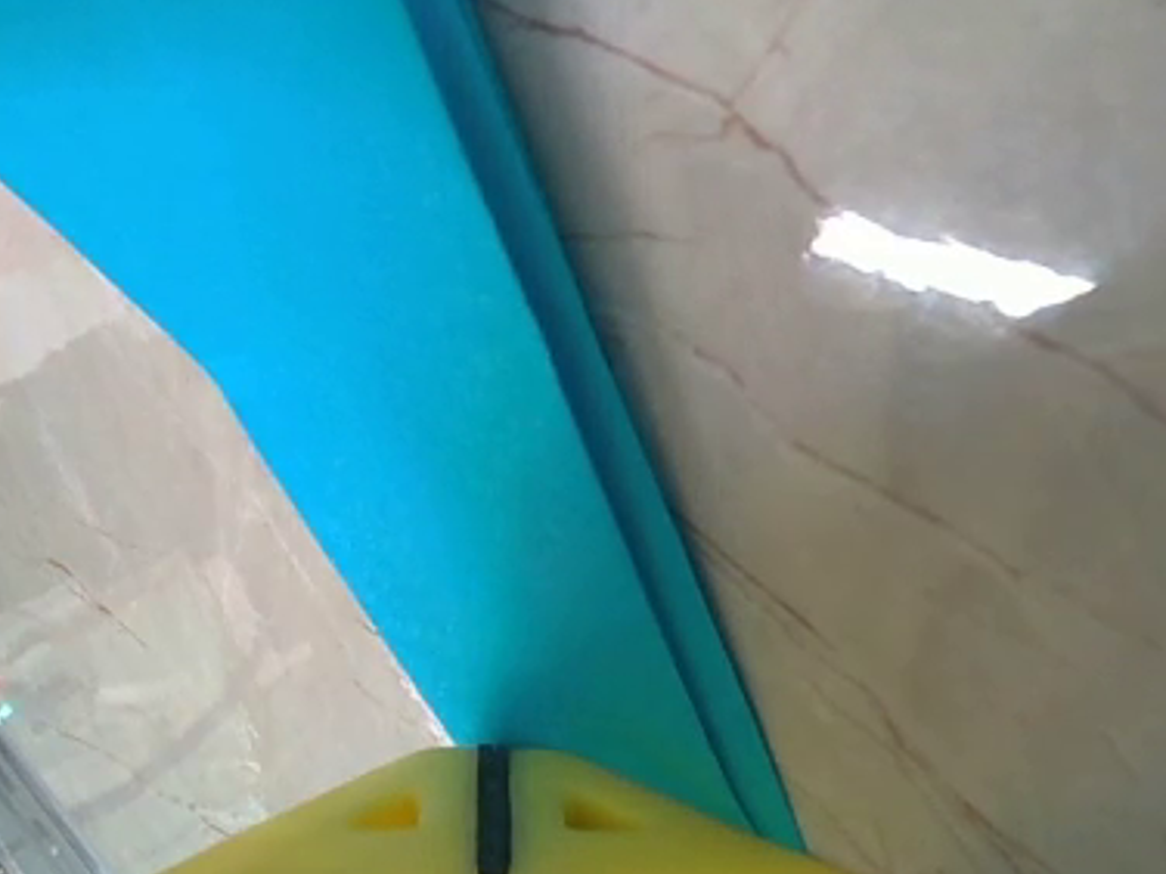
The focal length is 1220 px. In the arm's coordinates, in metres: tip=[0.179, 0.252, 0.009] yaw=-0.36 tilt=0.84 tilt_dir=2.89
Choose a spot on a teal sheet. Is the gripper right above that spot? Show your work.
Teal sheet: pixel (231, 75)
Where the gripper would land: (536, 790)
Error right in the image ~ -0.019 m
Error up in the image ~ 0.055 m
Image right, in the arm's axes = (cos(yaw), sin(yaw)) = (cos(-0.36), sin(-0.36)) = (0.936, -0.352)
Image up, in the arm's axes = (-sin(yaw), cos(yaw)) = (0.352, 0.936)
Move = error right * image right + error up * image up = -0.019 * (0.936, -0.352) + 0.055 * (0.352, 0.936) = (0.002, 0.058) m
Target = tip + move = (0.179, 0.252) + (0.002, 0.058) = (0.181, 0.310) m
Length of the move = sqrt(0.002**2 + 0.058**2) = 0.058 m
Lined up (within 0.02 m)? 0.058 >= 0.02, so no
